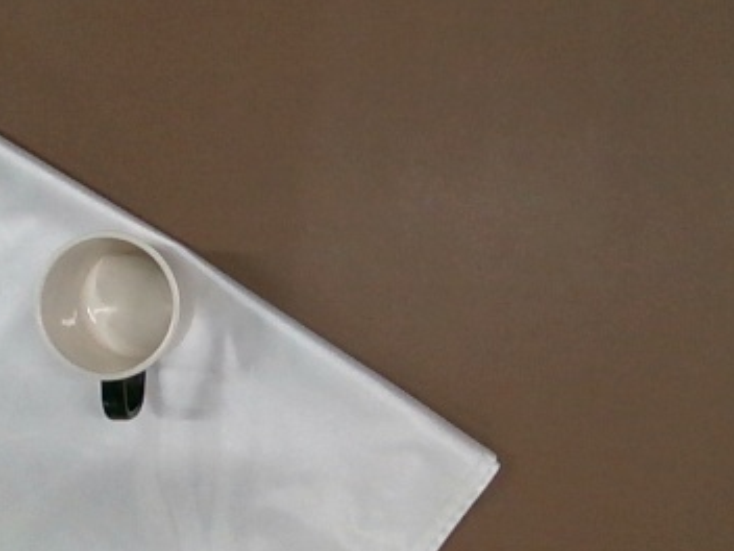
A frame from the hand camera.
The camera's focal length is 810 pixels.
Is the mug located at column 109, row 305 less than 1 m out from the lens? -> yes
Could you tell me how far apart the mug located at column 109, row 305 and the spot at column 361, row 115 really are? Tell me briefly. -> Roughly 0.233 m.
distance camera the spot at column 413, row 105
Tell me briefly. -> 0.603 m, roughly.
